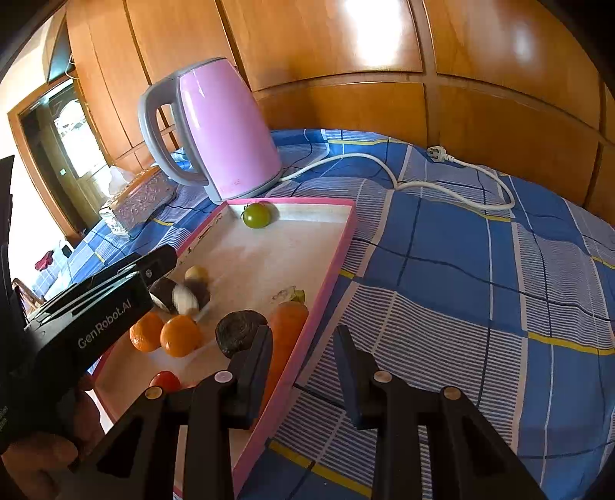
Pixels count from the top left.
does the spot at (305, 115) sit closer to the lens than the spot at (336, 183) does No.
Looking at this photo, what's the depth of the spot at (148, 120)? 21.7cm.
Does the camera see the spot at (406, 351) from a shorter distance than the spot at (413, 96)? Yes.
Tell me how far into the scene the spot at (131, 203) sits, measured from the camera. 39.3cm.
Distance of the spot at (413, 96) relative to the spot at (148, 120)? 41.3cm.
